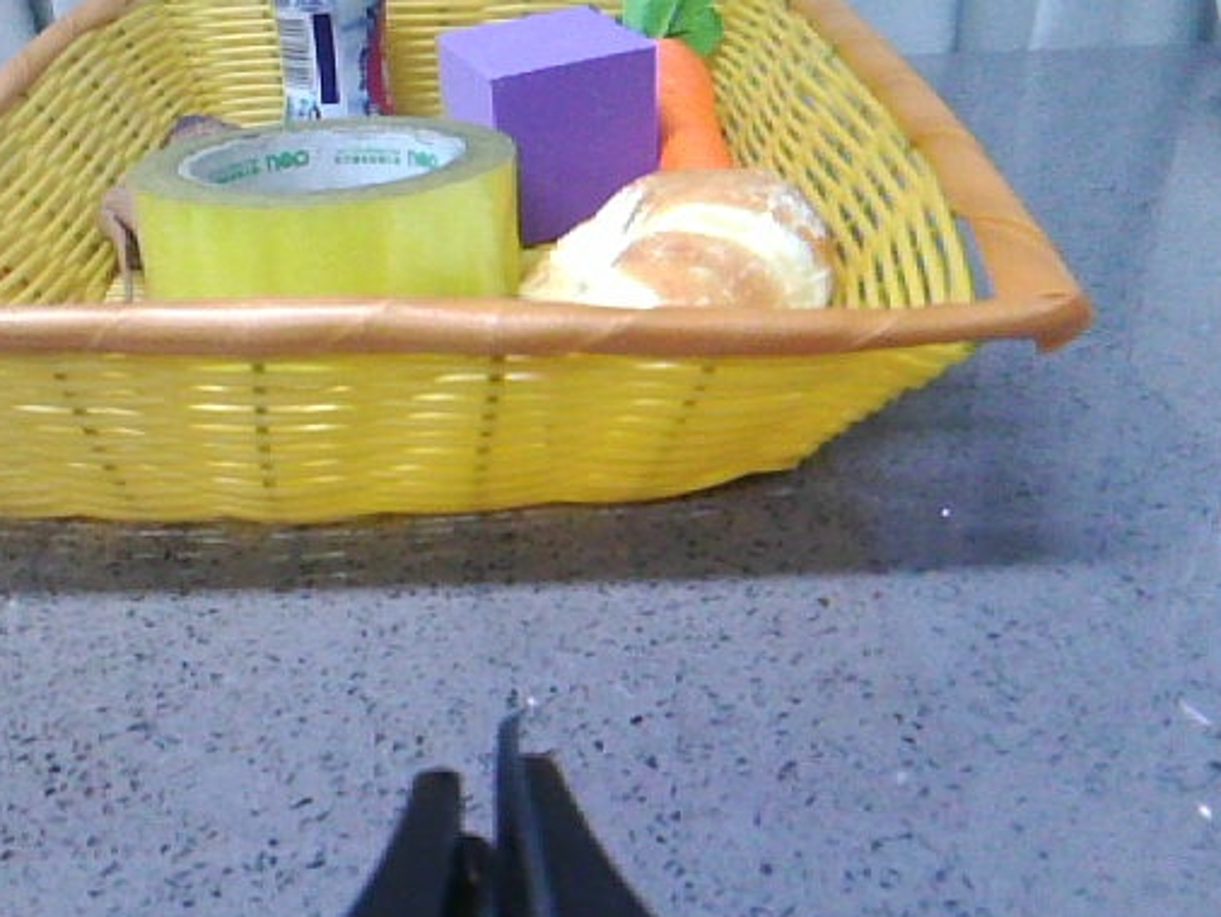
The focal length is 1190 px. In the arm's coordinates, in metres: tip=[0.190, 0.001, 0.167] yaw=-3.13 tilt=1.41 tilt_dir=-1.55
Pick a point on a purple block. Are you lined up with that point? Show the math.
Purple block: at (546, 104)
Where the gripper would land if it went straight down: below the image
Error right in the image ~ 0.023 m
Error up in the image ~ 0.328 m
Image right, in the arm's axes = (cos(yaw), sin(yaw)) = (cos(-3.13), sin(-3.13)) = (-1.000, -0.012)
Image up, in the arm's axes = (-sin(yaw), cos(yaw)) = (0.012, -1.000)
Move = error right * image right + error up * image up = 0.023 * (-1.000, -0.012) + 0.328 * (0.012, -1.000) = (-0.019, -0.328) m
Goal = tip + move = (0.190, 0.001) + (-0.019, -0.328) = (0.171, -0.327) m
Distance to move = sqrt((-0.019)**2 + (-0.328)**2) = 0.329 m
Lined up (within 0.02 m)? 0.329 >= 0.02, so no
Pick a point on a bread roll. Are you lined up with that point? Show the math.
Bread roll: at (691, 244)
Where the gripper would land if it went straight down: below the image
Error right in the image ~ 0.050 m
Error up in the image ~ 0.198 m
Image right, in the arm's axes = (cos(yaw), sin(yaw)) = (cos(-3.13), sin(-3.13)) = (-1.000, -0.012)
Image up, in the arm's axes = (-sin(yaw), cos(yaw)) = (0.012, -1.000)
Move = error right * image right + error up * image up = 0.050 * (-1.000, -0.012) + 0.198 * (0.012, -1.000) = (-0.048, -0.199) m
Goal = tip + move = (0.190, 0.001) + (-0.048, -0.199) = (0.142, -0.198) m
Distance to move = sqrt((-0.048)**2 + (-0.199)**2) = 0.205 m
Lined up (within 0.02 m)? 0.205 >= 0.02, so no
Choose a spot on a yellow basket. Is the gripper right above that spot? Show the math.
Yellow basket: at (428, 425)
Where the gripper would land if it went straight down: below the image
Error right in the image ~ -0.013 m
Error up in the image ~ 0.145 m
Image right, in the arm's axes = (cos(yaw), sin(yaw)) = (cos(-3.13), sin(-3.13)) = (-1.000, -0.012)
Image up, in the arm's axes = (-sin(yaw), cos(yaw)) = (0.012, -1.000)
Move = error right * image right + error up * image up = -0.013 * (-1.000, -0.012) + 0.145 * (0.012, -1.000) = (0.015, -0.145) m
Goal = tip + move = (0.190, 0.001) + (0.015, -0.145) = (0.205, -0.144) m
Distance to move = sqrt(0.015**2 + (-0.145)**2) = 0.146 m
Lined up (within 0.02 m)? 0.146 >= 0.02, so no
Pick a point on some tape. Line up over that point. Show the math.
Tape: at (331, 211)
Where the gripper would land if it went straight down: below the image
Error right in the image ~ -0.037 m
Error up in the image ~ 0.213 m
Image right, in the arm's axes = (cos(yaw), sin(yaw)) = (cos(-3.13), sin(-3.13)) = (-1.000, -0.012)
Image up, in the arm's axes = (-sin(yaw), cos(yaw)) = (0.012, -1.000)
Move = error right * image right + error up * image up = -0.037 * (-1.000, -0.012) + 0.213 * (0.012, -1.000) = (0.040, -0.213) m
Goal = tip + move = (0.190, 0.001) + (0.040, -0.213) = (0.230, -0.212) m
Distance to move = sqrt(0.040**2 + (-0.213)**2) = 0.217 m
Lined up to begin with (within 0.02 m)? 0.217 >= 0.02, so no
